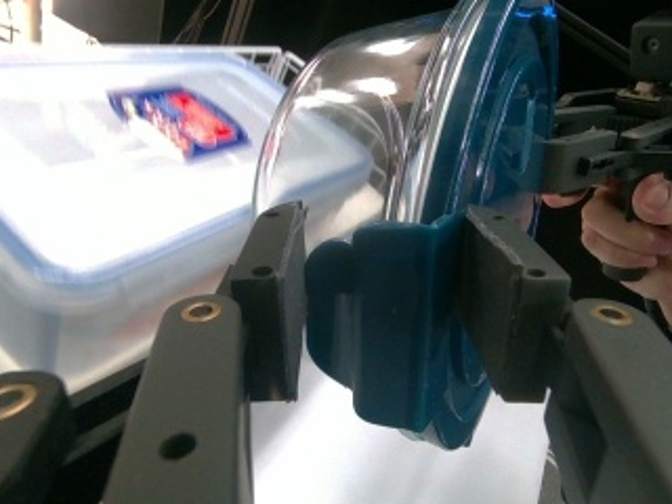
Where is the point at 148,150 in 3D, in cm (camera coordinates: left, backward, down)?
(7.7, -18.9, -4.2)

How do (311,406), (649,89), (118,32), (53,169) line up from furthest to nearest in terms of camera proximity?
1. (118,32)
2. (311,406)
3. (649,89)
4. (53,169)

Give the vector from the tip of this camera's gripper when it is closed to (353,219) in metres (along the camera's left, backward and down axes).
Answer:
(0.009, -0.015, -0.011)

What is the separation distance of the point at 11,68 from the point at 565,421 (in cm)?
22.8

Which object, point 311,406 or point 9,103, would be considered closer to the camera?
point 9,103

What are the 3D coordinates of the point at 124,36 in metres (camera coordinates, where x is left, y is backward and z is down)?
(0.784, -1.713, -0.802)

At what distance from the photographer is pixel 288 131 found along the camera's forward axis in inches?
6.33

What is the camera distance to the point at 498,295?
3.44 inches

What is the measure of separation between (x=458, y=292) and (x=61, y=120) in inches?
6.44

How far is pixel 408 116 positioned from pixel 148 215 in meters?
0.101

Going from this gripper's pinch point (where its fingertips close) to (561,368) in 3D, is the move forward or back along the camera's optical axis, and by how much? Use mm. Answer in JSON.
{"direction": "back", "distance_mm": 35}

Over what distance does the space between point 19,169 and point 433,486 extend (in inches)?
17.34

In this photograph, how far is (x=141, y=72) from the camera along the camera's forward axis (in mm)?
228

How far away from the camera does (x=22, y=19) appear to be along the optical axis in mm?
1675

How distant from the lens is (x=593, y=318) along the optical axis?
7.3 centimetres

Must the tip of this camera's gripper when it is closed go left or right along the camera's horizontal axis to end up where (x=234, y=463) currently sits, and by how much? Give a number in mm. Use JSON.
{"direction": "left", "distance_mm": 25}

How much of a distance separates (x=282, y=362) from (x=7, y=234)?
4.10 inches

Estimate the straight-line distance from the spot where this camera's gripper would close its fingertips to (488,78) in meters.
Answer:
0.051

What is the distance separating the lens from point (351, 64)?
0.147m

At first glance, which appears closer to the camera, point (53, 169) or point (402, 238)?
point (402, 238)

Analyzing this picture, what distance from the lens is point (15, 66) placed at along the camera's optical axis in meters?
0.189

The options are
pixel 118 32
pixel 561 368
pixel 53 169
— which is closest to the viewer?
pixel 561 368

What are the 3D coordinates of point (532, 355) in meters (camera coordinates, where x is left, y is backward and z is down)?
(-0.036, -0.083, 0.019)

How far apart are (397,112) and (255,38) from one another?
5.016 ft

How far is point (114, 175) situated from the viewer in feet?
0.561

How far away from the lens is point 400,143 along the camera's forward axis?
0.116 metres

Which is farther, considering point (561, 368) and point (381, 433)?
point (381, 433)
